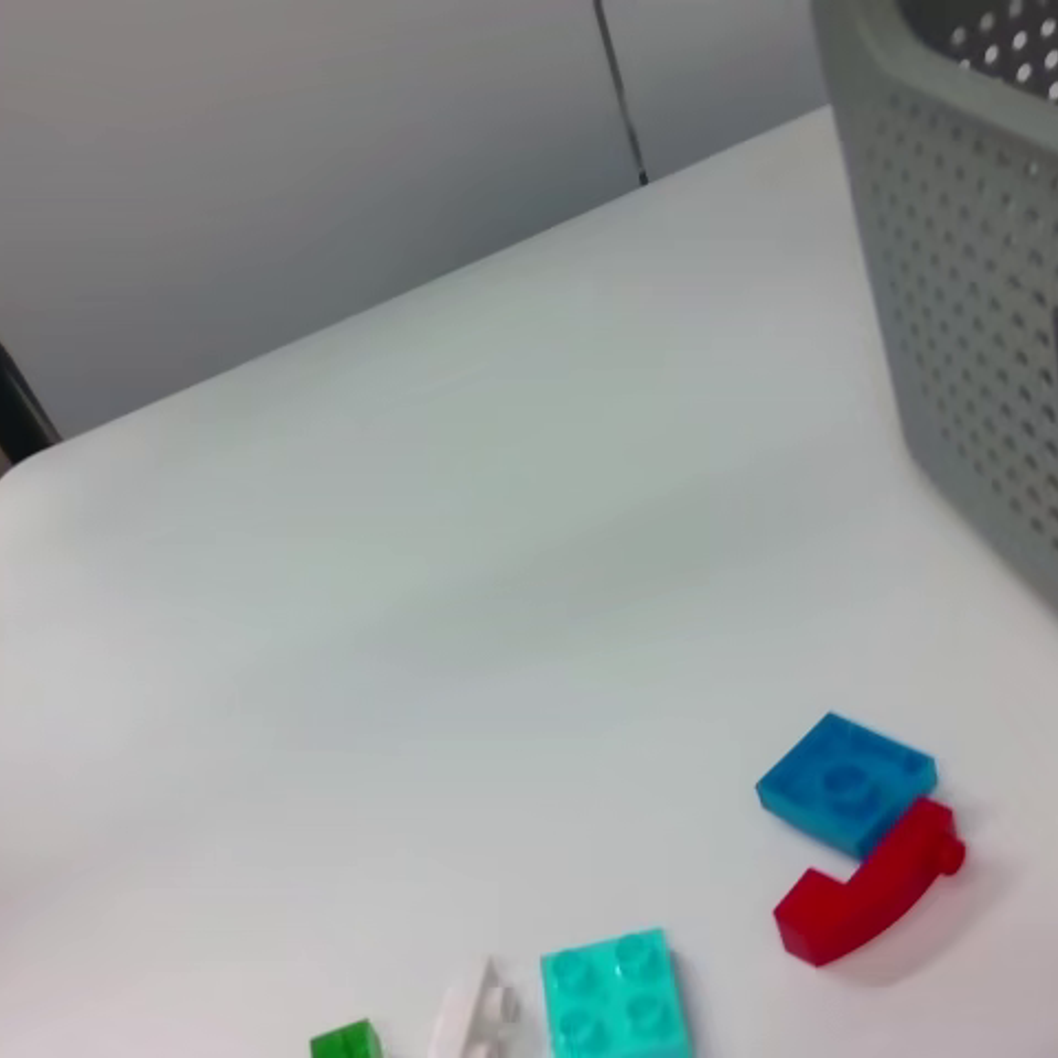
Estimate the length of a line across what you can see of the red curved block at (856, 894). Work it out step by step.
True size ≈ 5.0 cm
Edges: (782, 942), (954, 831)
Apparent size = sqrt((954 - 782)^2 + (942 - 831)^2) = 205 px
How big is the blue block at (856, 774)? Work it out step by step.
True size ≈ 3.3 cm
Edges: (801, 830), (890, 741)
Apparent size = sqrt((890 - 801)^2 + (830 - 741)^2) = 126 px
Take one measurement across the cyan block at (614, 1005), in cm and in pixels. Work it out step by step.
True size ≈ 3.1 cm
Edges: (550, 1021), (677, 991)
Apparent size = sqrt((677 - 550)^2 + (1021 - 991)^2) = 130 px
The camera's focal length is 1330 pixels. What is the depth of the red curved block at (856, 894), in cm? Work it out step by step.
Depth = focal length * true size / apparent size = 1330 * 5.0 / 205 = 32.4 cm
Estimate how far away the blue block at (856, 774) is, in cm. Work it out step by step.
Depth = focal length * true size / apparent size = 1330 * 3.3 / 126 = 34.8 cm
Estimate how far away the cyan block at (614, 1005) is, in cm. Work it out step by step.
Depth = focal length * true size / apparent size = 1330 * 3.1 / 130 = 31.7 cm
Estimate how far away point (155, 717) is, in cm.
48.8
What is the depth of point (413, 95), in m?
0.744
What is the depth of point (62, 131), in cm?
73.0
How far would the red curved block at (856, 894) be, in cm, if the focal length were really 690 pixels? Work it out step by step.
Depth = focal length * true size / apparent size = 690 * 5.0 / 205 = 16.8 cm
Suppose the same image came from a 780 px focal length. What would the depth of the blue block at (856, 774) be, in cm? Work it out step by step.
Depth = focal length * true size / apparent size = 780 * 3.3 / 126 = 20.4 cm
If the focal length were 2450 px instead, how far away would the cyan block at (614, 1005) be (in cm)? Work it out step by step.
Depth = focal length * true size / apparent size = 2450 * 3.1 / 130 = 58.4 cm
